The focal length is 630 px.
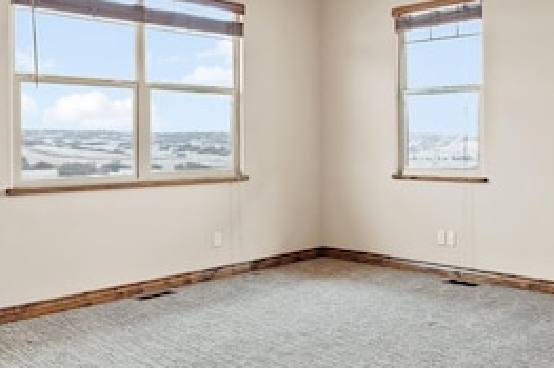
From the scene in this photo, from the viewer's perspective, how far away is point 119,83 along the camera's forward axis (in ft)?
16.3

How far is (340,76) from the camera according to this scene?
611 cm

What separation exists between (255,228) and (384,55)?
6.40 feet

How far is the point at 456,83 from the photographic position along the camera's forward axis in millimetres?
5172

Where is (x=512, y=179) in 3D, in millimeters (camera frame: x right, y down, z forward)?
(1856, -31, 4757)

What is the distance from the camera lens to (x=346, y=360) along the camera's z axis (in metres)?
3.41

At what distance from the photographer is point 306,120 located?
20.4 ft

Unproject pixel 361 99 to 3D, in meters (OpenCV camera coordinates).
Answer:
(0.82, -0.80, 5.92)

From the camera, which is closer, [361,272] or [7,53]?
[7,53]

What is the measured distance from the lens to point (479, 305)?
4.30 metres

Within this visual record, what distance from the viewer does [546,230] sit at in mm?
4560

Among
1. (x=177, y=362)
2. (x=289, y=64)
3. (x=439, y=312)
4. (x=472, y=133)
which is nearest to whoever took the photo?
(x=177, y=362)

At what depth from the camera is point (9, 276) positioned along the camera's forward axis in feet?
14.9

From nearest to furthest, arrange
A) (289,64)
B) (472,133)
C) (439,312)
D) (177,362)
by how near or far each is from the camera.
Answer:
1. (177,362)
2. (439,312)
3. (472,133)
4. (289,64)

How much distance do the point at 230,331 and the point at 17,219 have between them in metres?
1.64

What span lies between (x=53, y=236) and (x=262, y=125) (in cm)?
200

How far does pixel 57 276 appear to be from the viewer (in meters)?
4.73

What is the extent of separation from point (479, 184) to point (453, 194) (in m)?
0.27

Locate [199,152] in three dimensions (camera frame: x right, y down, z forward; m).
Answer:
(-0.62, -0.28, 5.50)

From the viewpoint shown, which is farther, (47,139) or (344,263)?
(344,263)

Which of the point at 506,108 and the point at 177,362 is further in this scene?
the point at 506,108

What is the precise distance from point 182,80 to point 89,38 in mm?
803

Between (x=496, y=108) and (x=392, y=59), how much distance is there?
3.82 feet
